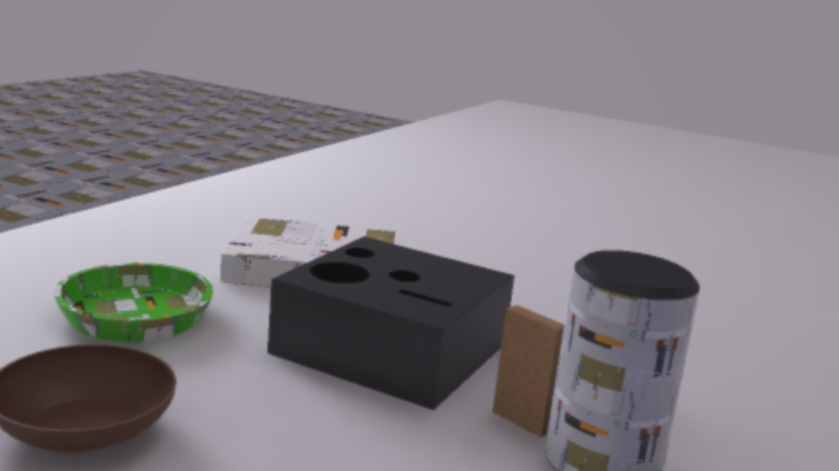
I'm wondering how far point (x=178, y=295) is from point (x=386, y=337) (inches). 7.9 inches.
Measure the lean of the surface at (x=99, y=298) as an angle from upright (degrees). 88°.
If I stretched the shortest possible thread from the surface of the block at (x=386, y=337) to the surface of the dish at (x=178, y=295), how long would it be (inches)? 2.2 inches.
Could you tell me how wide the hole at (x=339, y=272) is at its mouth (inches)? 1.7 inches.
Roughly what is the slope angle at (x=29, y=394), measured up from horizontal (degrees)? 39°.
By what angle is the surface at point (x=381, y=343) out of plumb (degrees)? 0°.
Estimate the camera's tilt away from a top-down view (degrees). 72°.
